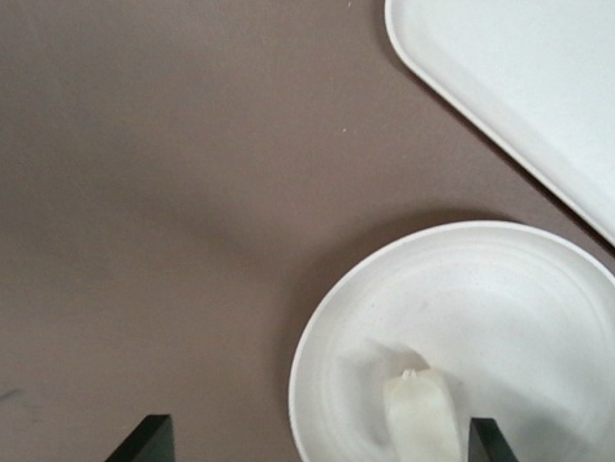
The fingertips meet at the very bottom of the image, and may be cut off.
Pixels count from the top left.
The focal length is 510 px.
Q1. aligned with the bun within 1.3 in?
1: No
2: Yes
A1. 1

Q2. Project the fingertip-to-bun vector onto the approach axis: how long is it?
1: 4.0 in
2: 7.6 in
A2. 1

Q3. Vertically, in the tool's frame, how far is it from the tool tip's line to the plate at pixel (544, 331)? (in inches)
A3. Up 0.3 in

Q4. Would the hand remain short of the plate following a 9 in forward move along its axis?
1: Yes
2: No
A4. 2

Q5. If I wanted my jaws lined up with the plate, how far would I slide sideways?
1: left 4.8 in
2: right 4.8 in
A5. 2

